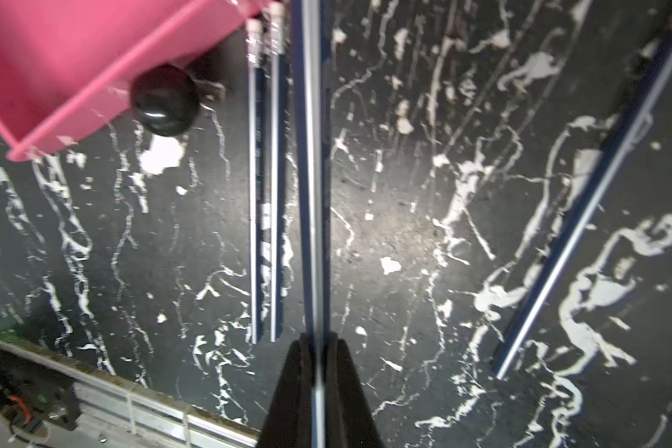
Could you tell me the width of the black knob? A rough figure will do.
3 centimetres
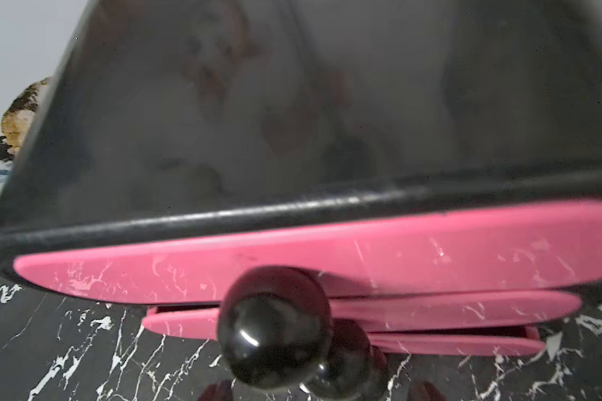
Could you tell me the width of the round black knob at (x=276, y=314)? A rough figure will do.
3 centimetres
